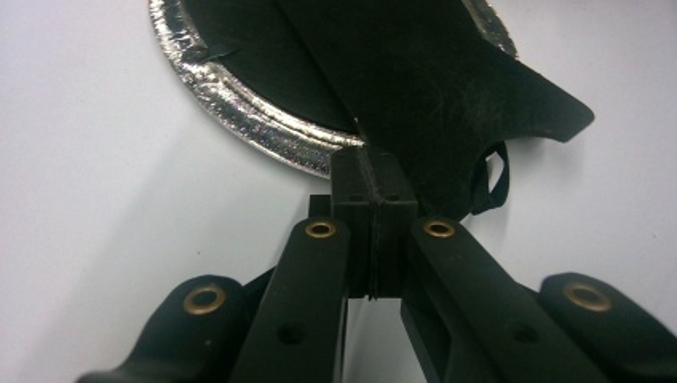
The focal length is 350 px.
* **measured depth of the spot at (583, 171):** 4.7 in.
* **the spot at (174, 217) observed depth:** 4.3 in.
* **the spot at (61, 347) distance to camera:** 3.6 in.
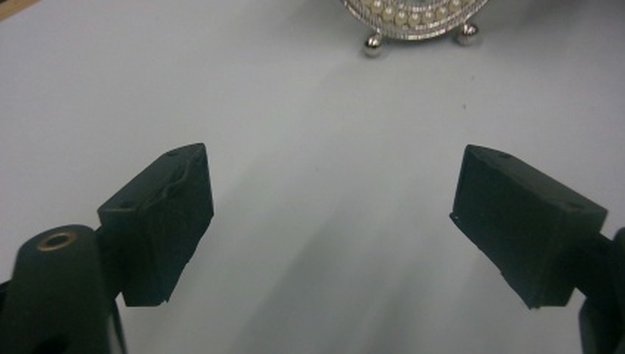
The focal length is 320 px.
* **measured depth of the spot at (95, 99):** 7.9 in.
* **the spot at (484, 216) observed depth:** 3.4 in.
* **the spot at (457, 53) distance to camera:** 7.6 in.
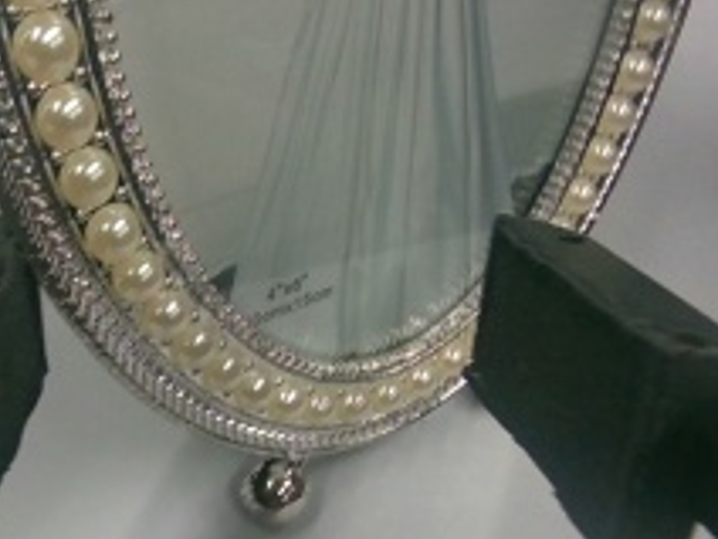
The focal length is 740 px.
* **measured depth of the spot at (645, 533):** 3.1 in.
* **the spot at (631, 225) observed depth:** 8.7 in.
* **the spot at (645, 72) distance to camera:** 5.5 in.
